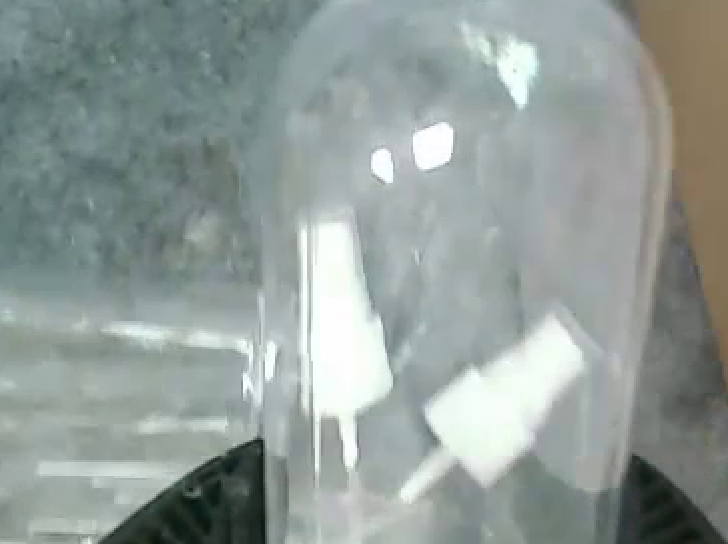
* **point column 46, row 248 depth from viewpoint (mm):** 190
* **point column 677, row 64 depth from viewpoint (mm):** 175
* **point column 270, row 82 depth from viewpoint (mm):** 189
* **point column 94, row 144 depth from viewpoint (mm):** 188
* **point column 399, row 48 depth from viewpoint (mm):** 176
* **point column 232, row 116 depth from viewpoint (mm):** 189
